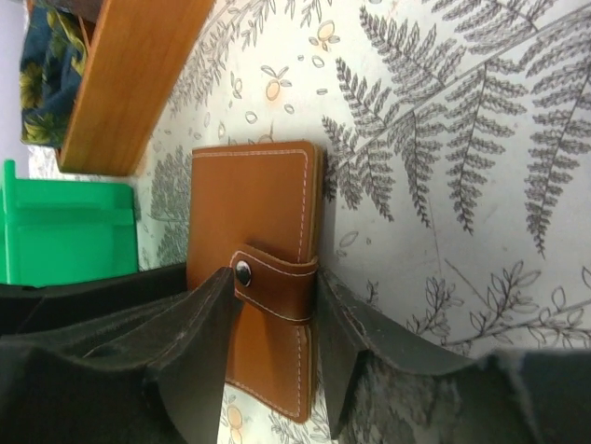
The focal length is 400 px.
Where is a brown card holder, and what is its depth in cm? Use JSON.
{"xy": [256, 181], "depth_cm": 15.8}
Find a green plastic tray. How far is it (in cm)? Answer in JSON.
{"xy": [59, 221], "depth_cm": 25.2}
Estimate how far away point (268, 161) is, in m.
0.15
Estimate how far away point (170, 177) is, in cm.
24.6
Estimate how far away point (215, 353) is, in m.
0.11
